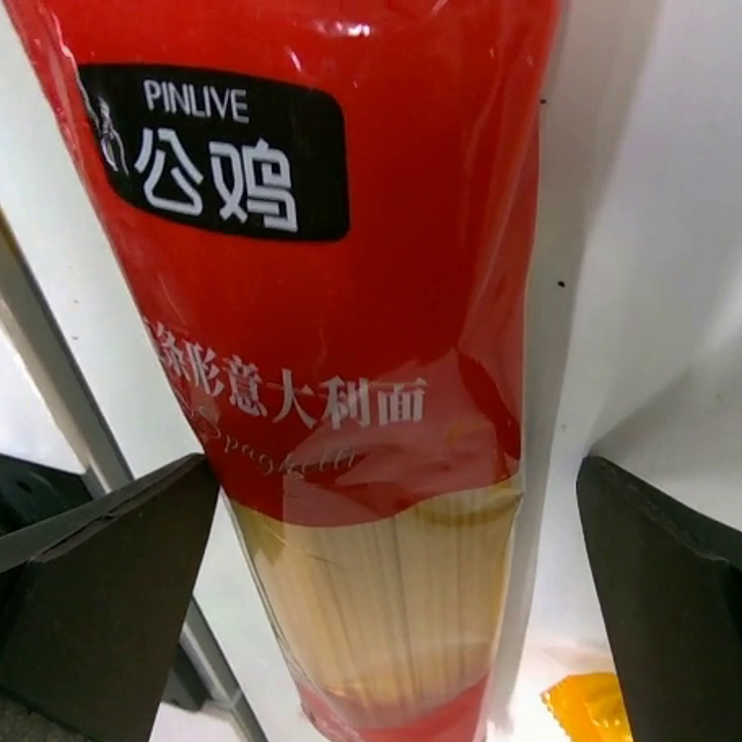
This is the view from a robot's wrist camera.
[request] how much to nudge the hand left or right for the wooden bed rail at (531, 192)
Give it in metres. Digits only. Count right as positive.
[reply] no wooden bed rail in view
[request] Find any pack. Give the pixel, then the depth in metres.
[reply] (360, 326), 0.096 m
